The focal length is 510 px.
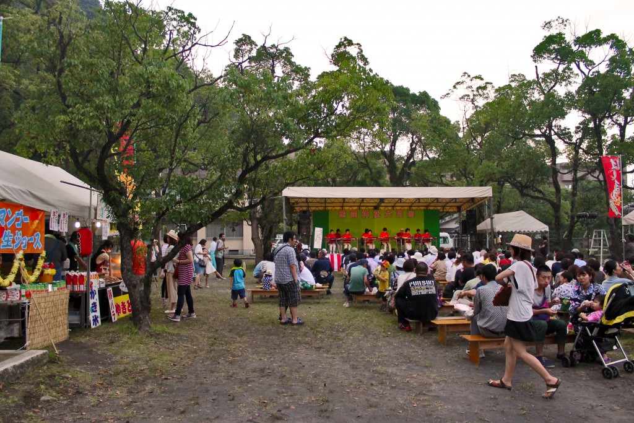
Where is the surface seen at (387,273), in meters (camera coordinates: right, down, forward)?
(1.43, 1.26, 10.35)

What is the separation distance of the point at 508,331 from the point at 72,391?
4170 mm

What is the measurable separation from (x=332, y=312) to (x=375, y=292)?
4.16ft

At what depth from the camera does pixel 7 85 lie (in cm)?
1415

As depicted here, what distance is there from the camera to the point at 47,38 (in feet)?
24.8

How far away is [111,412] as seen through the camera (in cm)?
434

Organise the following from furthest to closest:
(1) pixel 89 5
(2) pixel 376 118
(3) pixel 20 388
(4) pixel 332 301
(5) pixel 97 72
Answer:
1. (1) pixel 89 5
2. (4) pixel 332 301
3. (2) pixel 376 118
4. (5) pixel 97 72
5. (3) pixel 20 388

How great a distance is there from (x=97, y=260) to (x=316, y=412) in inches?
233

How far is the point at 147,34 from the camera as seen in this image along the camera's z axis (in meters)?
7.88

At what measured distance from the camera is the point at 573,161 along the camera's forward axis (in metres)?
22.3

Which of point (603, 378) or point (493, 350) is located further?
point (493, 350)

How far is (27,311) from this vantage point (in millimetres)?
5816

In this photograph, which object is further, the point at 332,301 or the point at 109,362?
the point at 332,301

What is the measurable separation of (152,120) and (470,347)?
5.49m

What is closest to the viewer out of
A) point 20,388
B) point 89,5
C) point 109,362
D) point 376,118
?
point 20,388

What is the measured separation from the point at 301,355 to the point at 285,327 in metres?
1.81

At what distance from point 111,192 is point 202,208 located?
4.35 ft

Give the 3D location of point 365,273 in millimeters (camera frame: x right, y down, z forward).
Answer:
(1001, 1275, 10453)

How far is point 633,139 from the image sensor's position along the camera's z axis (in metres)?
19.8

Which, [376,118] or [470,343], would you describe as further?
[376,118]

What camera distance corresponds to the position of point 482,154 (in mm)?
25422

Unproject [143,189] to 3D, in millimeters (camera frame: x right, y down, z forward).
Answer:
(-2734, -351, 7988)

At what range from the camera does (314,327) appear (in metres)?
8.32
